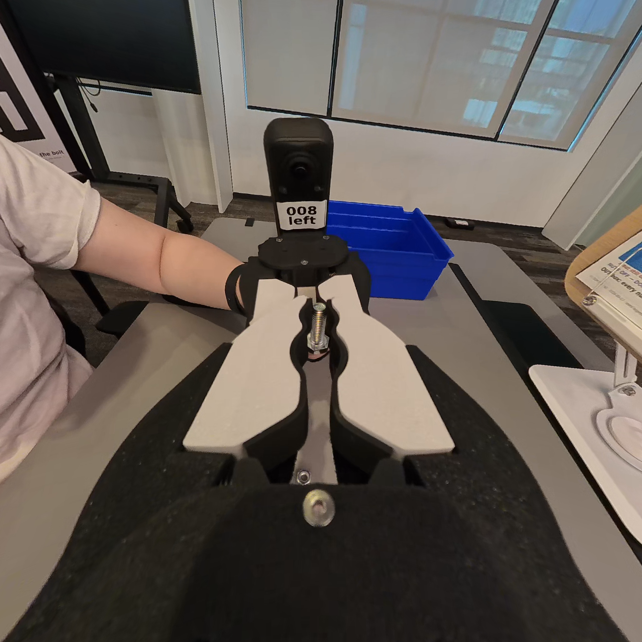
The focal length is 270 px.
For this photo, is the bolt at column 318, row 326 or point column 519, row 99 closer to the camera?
the bolt at column 318, row 326

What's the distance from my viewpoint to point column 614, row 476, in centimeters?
around 29.5 centimeters

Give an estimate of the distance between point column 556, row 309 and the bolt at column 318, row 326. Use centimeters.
around 61.1 centimeters

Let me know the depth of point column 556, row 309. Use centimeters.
around 53.1 centimeters

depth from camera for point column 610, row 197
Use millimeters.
around 2352 millimeters

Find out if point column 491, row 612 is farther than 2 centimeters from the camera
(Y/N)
Y

